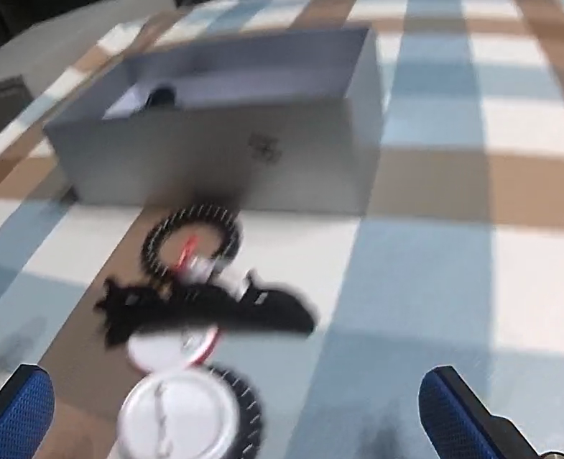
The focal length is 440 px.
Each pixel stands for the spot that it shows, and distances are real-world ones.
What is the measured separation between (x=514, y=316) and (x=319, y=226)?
0.099 metres

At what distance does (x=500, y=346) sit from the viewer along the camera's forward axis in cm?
14.5

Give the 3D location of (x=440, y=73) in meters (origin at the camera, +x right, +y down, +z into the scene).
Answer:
(0.121, -0.116, 0.304)

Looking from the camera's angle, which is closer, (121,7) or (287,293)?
(287,293)

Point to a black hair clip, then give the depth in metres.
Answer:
(213, 309), 0.169 metres

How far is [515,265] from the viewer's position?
16.9 centimetres

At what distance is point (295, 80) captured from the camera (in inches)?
10.62

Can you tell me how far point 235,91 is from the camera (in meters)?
0.287

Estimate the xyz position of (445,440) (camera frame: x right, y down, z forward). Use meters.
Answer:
(0.041, 0.050, 0.094)

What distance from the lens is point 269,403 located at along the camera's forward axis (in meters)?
0.149

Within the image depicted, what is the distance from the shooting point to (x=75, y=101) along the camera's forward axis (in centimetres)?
25.3

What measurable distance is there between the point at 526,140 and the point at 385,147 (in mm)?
86

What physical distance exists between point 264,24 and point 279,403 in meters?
0.447

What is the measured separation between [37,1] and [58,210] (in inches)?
89.94

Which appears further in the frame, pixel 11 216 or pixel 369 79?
pixel 11 216

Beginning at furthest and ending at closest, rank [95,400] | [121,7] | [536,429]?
[121,7] → [95,400] → [536,429]

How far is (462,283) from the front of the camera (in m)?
0.169

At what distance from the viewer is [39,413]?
0.307ft
